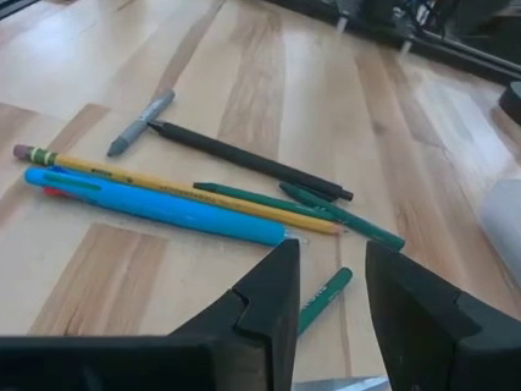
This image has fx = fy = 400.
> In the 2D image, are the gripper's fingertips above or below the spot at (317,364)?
The gripper's fingertips appear above the spot at (317,364) in the 2D image.
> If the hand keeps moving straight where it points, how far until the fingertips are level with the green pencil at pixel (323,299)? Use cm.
The along-axis distance from the fingertips to the green pencil at pixel (323,299) works out to 7.1 centimetres.
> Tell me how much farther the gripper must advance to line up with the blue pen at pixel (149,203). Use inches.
The approach depth from the fingertips to the blue pen at pixel (149,203) is about 3.6 inches.
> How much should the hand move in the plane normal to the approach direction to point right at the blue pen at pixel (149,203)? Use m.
To center the blue pen at pixel (149,203) on the tool axis, the gripper moves 0.086 metres to the left and 0.024 metres down.
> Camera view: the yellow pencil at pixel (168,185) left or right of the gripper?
In this image, the yellow pencil at pixel (168,185) sits on the gripper's left.
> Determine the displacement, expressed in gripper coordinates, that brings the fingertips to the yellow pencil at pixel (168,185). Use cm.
The hand-frame displacement from the fingertips to the yellow pencil at pixel (168,185) is 8.2 centimetres to the left, 2.2 centimetres down and 11.3 centimetres forward.
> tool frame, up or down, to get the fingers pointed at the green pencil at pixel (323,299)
In the gripper's own frame, pointing straight at the green pencil at pixel (323,299) requires the gripper to move down.
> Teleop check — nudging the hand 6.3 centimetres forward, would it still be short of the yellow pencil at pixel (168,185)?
Yes.
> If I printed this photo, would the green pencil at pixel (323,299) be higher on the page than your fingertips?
No.
